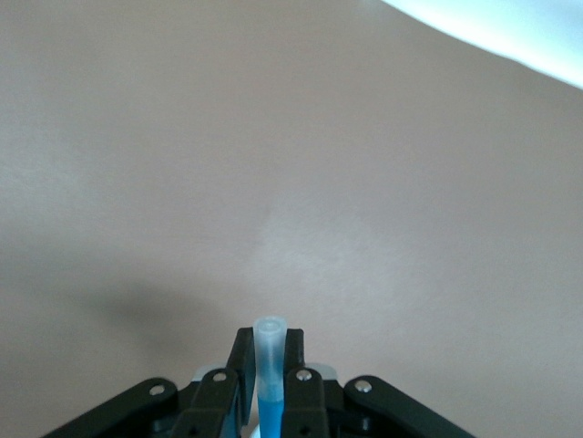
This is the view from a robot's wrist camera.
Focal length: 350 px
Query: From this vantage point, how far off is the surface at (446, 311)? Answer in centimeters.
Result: The camera sees the surface at (446, 311) at a depth of 36.3 centimeters.
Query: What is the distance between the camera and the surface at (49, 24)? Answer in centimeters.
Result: The camera is separated from the surface at (49, 24) by 35.1 centimeters.
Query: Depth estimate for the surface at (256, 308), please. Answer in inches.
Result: The camera is separated from the surface at (256, 308) by 13.3 inches.
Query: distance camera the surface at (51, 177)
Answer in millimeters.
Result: Seen from the camera, the surface at (51, 177) lies at a depth of 330 millimeters.
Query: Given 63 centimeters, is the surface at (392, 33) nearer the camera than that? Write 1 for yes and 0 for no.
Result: 1
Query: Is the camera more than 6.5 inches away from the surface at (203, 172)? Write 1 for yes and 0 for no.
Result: 1
